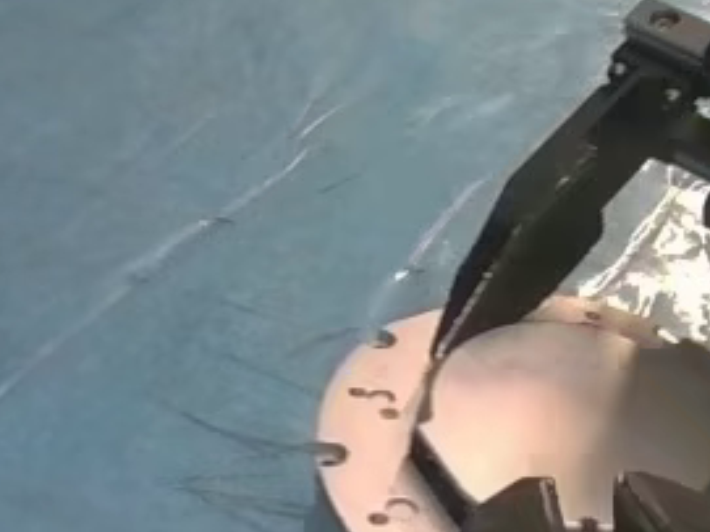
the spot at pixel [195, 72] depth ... 15.5 in
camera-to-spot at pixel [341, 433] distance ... 7.5 in
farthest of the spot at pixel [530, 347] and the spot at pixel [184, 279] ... the spot at pixel [184, 279]
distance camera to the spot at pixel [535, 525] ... 3.2 in
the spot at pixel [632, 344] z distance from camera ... 8.2 in
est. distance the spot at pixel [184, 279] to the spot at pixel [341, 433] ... 4.4 in
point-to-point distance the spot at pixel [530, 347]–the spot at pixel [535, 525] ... 5.0 in
